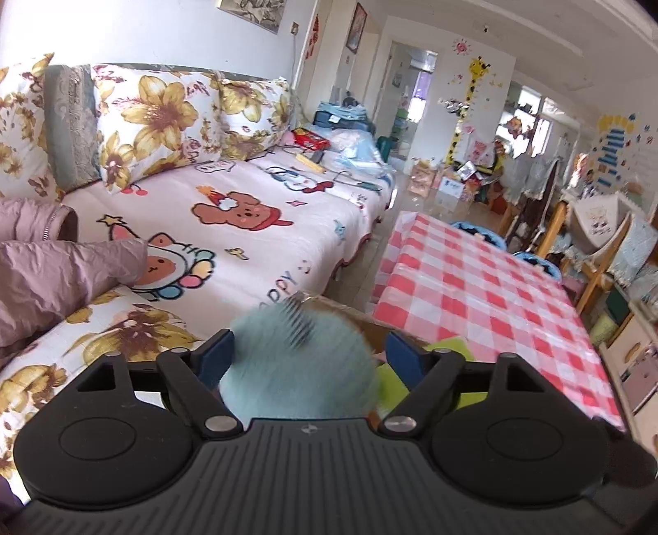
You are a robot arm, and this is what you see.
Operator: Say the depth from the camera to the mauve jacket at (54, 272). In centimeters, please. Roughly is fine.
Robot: Around 29 centimeters.
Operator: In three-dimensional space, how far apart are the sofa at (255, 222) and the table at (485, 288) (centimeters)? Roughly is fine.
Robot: Around 59 centimeters.
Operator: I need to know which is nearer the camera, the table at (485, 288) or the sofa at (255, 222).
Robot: The table.
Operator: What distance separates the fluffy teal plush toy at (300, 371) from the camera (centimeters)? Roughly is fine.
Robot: Around 12 centimeters.
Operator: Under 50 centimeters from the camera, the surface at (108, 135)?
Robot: No.
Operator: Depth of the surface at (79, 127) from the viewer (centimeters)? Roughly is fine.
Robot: Around 62 centimeters.
